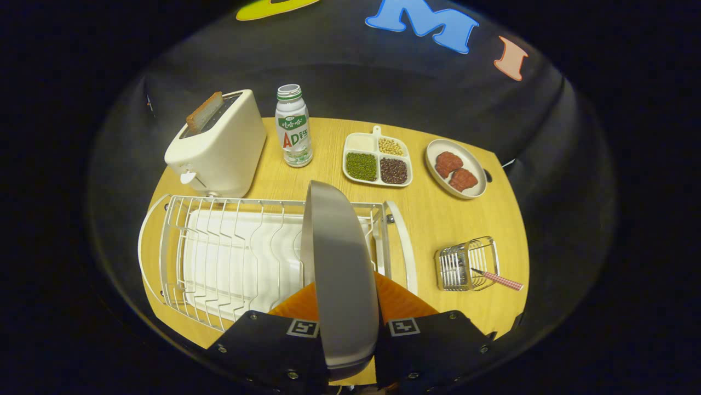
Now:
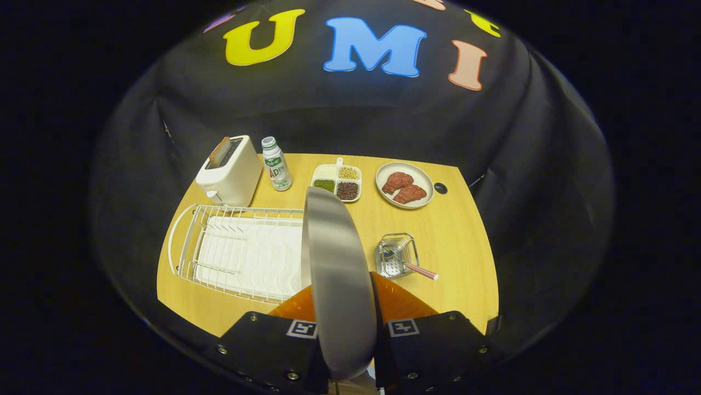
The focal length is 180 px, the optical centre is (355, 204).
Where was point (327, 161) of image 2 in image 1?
[360, 129]
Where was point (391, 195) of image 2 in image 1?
[446, 180]
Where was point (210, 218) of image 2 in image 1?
[191, 212]
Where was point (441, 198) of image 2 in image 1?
[489, 187]
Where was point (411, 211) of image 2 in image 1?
[466, 202]
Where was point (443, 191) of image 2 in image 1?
[489, 179]
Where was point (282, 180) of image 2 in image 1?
[302, 151]
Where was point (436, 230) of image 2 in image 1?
[489, 226]
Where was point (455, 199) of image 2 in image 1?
[499, 190]
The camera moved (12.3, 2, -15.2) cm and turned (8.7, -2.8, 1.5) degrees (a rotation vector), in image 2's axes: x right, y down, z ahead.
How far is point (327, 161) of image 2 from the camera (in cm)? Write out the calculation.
Same point in image 1: (360, 129)
Lens distortion: too large to triangulate
Estimated depth ~ 61.5 cm
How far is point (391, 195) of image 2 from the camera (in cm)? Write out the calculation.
Same point in image 1: (446, 180)
Lens distortion: too large to triangulate
Estimated depth ~ 53.8 cm
